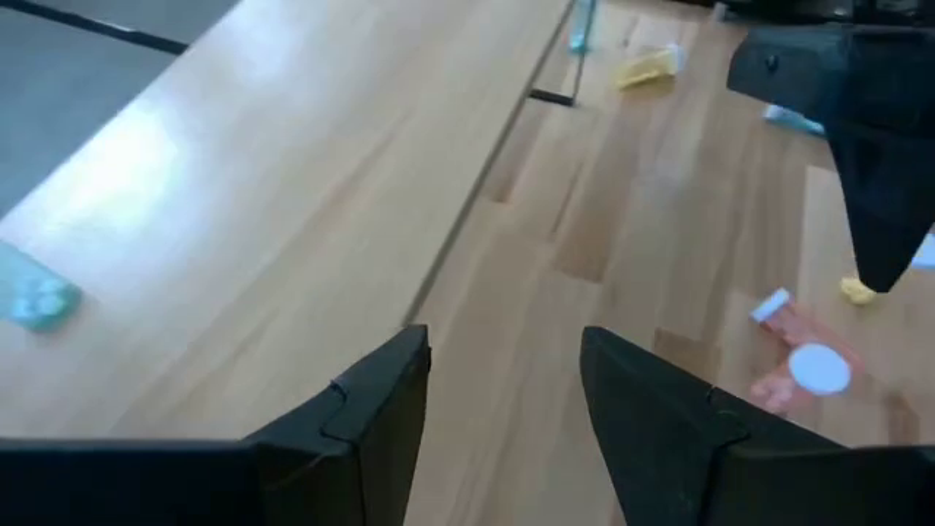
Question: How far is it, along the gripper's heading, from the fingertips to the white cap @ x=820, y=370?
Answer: 11.8 cm

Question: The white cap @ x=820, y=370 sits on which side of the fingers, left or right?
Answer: right

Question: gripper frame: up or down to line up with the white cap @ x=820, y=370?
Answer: down

